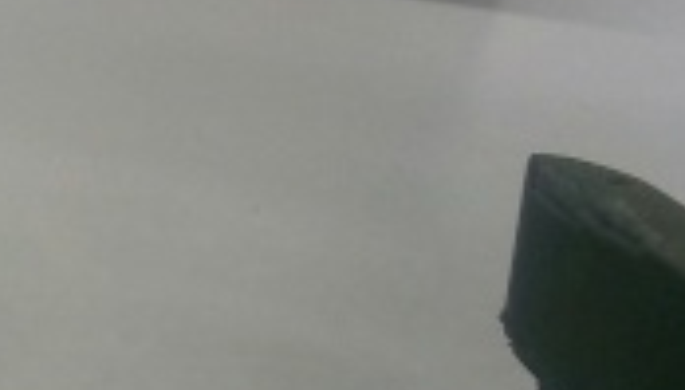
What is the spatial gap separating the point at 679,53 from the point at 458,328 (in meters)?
0.080

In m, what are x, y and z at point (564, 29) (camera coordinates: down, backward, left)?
(-0.035, -0.195, -0.046)

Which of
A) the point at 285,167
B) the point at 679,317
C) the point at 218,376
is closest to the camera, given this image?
the point at 679,317

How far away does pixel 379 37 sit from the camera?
19.2 centimetres

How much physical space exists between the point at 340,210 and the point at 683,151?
6.6 cm

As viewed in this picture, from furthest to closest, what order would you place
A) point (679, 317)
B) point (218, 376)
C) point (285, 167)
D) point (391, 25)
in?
point (391, 25) > point (285, 167) > point (218, 376) > point (679, 317)

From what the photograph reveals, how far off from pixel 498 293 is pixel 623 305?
7.1cm

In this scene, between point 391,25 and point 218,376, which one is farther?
point 391,25

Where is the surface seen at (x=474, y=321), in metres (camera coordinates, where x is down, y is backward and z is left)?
(0.022, -0.156, -0.022)

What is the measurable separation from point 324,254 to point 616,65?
75 millimetres

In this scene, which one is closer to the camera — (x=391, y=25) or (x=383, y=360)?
(x=383, y=360)

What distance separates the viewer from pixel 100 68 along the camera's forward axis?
0.185 meters

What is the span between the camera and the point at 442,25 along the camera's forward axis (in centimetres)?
19.4

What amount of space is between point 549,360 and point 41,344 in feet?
0.299

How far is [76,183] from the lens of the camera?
0.168 metres

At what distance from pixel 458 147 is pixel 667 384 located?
0.320ft

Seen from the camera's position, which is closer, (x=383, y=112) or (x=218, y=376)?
(x=218, y=376)

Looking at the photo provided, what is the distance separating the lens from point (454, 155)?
0.175 m

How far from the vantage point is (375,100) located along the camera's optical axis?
182mm

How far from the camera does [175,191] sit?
16.8 cm

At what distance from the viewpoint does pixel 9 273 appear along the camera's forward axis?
15.5cm

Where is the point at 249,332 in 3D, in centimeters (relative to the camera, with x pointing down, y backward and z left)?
(2.5, -15.2, 1.7)

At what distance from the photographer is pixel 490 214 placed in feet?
0.551
